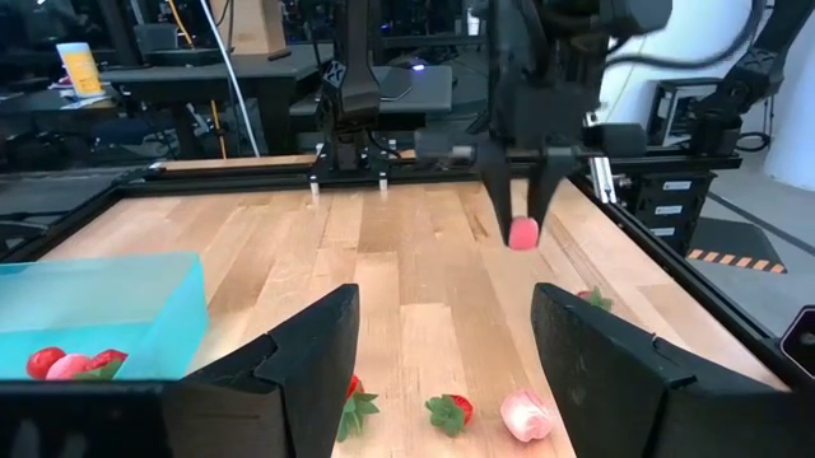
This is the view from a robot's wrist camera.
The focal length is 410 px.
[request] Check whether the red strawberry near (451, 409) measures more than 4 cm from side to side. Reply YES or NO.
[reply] NO.
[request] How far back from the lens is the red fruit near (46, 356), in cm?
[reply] 31.4 cm.
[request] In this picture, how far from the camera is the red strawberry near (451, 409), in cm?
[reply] 26.7 cm, roughly.
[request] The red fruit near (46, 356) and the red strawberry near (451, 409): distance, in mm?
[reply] Best guess: 311 mm.
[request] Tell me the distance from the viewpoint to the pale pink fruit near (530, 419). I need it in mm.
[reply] Somewhere near 256 mm.
